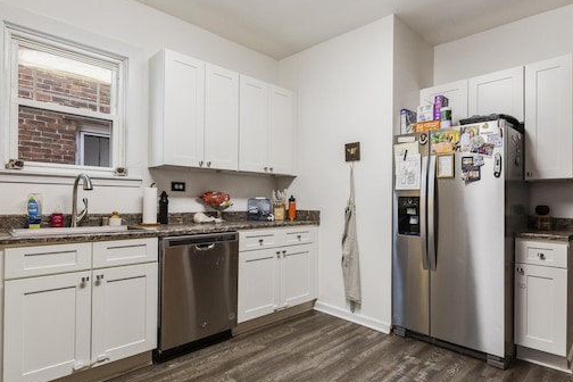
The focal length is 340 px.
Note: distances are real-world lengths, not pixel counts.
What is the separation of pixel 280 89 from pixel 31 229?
2.47 meters

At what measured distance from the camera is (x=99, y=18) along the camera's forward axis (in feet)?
9.34

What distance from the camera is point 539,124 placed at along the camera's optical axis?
254 cm

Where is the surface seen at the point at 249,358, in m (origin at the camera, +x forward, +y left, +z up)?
(2.46, 0.26, -1.21)

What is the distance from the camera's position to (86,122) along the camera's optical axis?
9.35 ft

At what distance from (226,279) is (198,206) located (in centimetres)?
92

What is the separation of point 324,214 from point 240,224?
0.96 m

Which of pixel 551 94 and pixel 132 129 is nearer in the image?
pixel 551 94

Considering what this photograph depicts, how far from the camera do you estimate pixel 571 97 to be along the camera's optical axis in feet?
7.81

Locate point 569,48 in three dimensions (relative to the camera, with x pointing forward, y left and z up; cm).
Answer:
(275, -237, 120)

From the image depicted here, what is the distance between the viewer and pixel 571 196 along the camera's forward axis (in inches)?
103

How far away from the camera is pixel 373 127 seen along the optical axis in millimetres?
3107

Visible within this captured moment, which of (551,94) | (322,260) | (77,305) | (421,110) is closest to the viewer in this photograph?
(77,305)

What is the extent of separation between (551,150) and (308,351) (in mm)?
2399

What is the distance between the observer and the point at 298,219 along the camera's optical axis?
374 centimetres

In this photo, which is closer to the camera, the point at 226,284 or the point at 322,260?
the point at 226,284

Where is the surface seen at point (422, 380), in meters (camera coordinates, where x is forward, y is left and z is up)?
(2.10, -0.88, -1.22)

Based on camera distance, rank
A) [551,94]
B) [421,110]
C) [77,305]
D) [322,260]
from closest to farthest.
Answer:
[77,305]
[551,94]
[421,110]
[322,260]

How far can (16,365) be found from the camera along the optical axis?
190 centimetres

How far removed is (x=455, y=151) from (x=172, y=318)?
94.0 inches

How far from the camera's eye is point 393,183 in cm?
291

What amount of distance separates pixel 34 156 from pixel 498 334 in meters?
3.52
